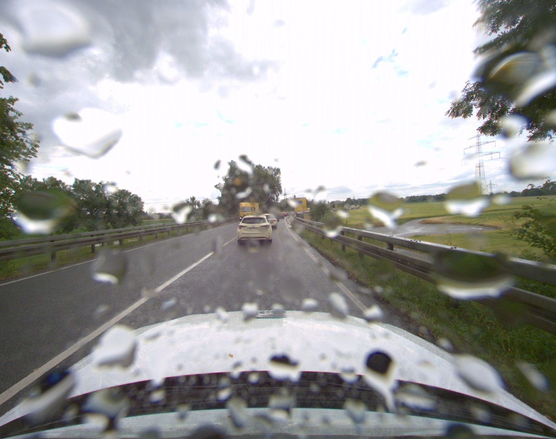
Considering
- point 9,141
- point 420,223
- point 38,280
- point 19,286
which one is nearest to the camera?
point 19,286

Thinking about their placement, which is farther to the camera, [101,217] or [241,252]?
[101,217]

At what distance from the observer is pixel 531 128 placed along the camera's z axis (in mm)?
7388

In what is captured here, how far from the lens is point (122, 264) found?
7.84 metres

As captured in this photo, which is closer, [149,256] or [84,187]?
[149,256]

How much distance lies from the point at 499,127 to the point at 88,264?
498 inches

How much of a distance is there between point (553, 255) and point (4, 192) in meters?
16.5

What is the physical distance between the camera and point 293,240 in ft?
47.3

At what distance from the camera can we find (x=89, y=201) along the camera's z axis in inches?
1496

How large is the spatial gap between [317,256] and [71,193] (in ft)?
148

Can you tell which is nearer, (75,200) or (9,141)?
(9,141)

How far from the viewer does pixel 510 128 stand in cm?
682

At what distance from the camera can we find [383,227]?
223ft

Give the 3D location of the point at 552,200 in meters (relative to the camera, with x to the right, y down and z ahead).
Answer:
(3.54, -0.25, 3.65)

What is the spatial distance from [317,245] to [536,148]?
8.10 meters

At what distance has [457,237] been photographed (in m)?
38.1

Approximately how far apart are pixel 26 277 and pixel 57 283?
1382 millimetres

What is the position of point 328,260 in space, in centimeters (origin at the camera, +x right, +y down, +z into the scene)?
(155, 126, 832)

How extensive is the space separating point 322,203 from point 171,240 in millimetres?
17102

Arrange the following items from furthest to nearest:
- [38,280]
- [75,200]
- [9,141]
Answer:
[75,200]
[9,141]
[38,280]

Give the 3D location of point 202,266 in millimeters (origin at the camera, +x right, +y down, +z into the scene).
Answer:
(-2169, 1334, 7434)

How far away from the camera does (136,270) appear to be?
7.06m

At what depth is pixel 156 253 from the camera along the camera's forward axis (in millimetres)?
10089
